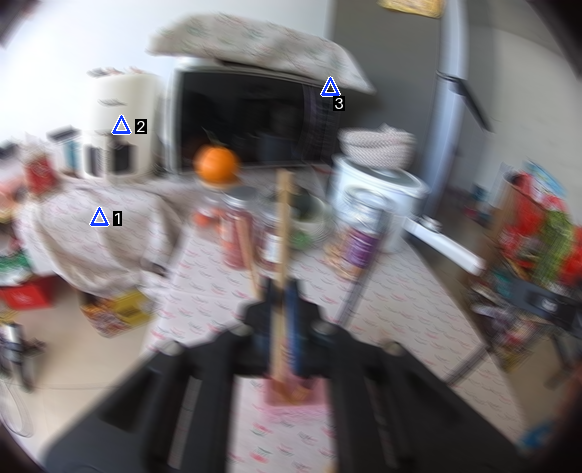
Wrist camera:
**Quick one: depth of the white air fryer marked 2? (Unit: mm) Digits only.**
381

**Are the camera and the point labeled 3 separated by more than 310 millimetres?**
Yes.

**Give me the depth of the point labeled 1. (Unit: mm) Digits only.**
401

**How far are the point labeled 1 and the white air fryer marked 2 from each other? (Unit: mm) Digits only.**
223

